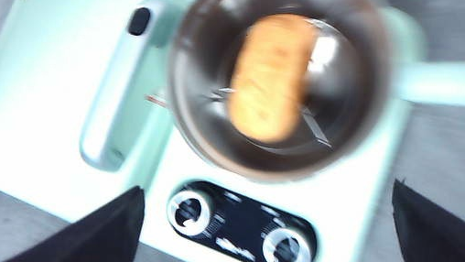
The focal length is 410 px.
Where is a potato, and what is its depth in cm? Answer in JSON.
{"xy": [267, 82], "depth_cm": 27.9}
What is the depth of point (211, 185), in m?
0.354
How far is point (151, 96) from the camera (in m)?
0.339
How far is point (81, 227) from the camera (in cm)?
9.5
